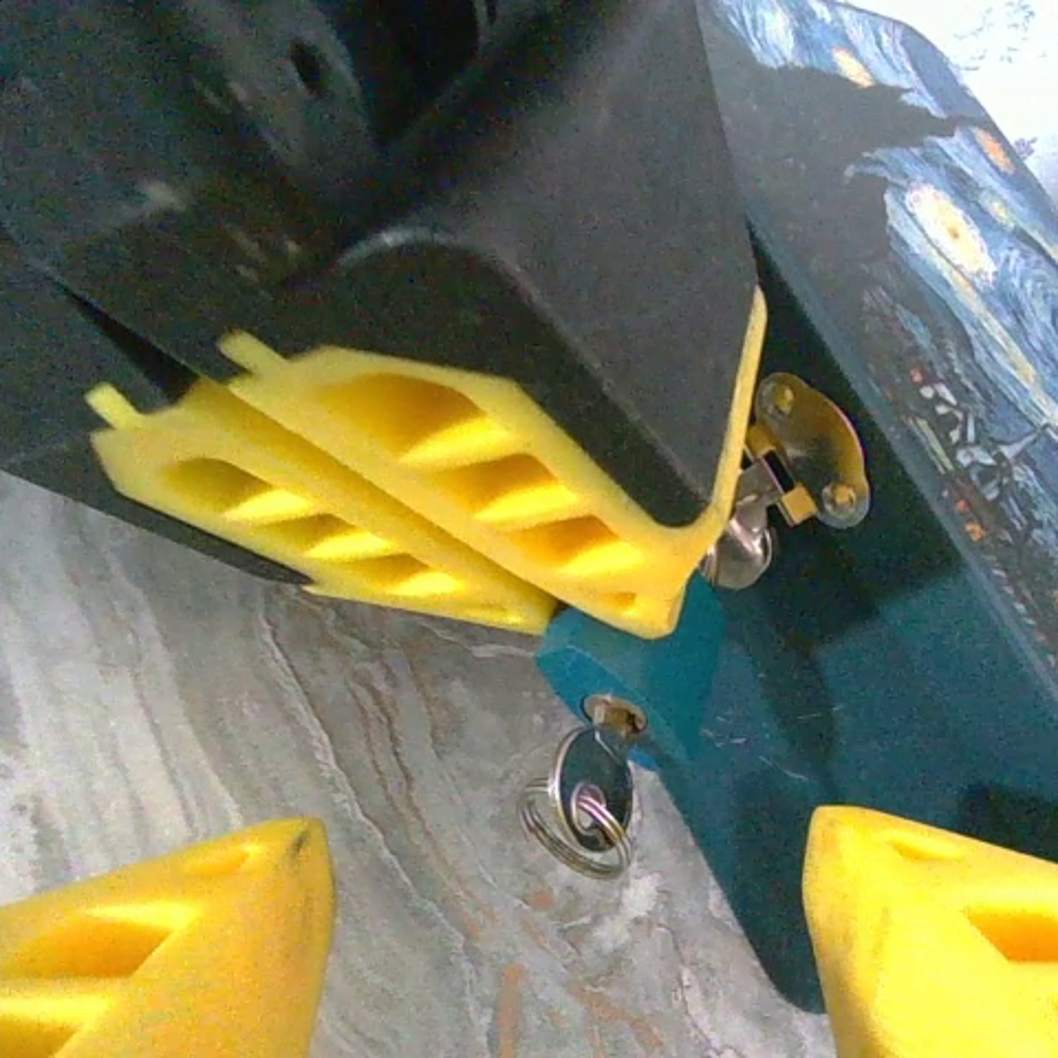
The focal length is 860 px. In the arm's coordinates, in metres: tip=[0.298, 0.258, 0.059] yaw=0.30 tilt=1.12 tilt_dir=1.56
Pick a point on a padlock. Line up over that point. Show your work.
Padlock: at (629, 653)
Where the gripper would land: (414, 919)
Error right in the image ≈ 0.003 m
Error up in the image ≈ 0.021 m
Image right, in the arm's axes = (cos(yaw), sin(yaw)) = (cos(0.30), sin(0.30)) = (0.955, 0.296)
Image up, in the arm's axes = (-sin(yaw), cos(yaw)) = (-0.296, 0.955)
Move = error right × image right + error up × image up = 0.003 × (0.955, 0.296) + 0.021 × (-0.296, 0.955) = (-0.003, 0.021) m
Goal = tip + move = (0.298, 0.258) + (-0.003, 0.021) = (0.295, 0.279) m
Distance to move = √((-0.003)² + 0.021²) = 0.021 m
Already lined up (within 0.02 m)? 0.021 ≥ 0.02, so no
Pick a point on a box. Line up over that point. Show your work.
Box: at (999, 353)
Where the gripper would land: (414, 919)
Error right in the image ≈ 0.063 m
Error up in the image ≈ 0.078 m
Image right, in the arm's axes = (cos(yaw), sin(yaw)) = (cos(0.30), sin(0.30)) = (0.955, 0.296)
Image up, in the arm's axes = (-sin(yaw), cos(yaw)) = (-0.296, 0.955)
Move = error right × image right + error up × image up = 0.063 × (0.955, 0.296) + 0.078 × (-0.296, 0.955) = (0.037, 0.093) m
Goal = tip + move = (0.298, 0.258) + (0.037, 0.093) = (0.335, 0.351) m
Distance to move = √(0.037² + 0.093²) = 0.100 m
Already lined up (within 0.02 m)? 0.100 ≥ 0.02, so no
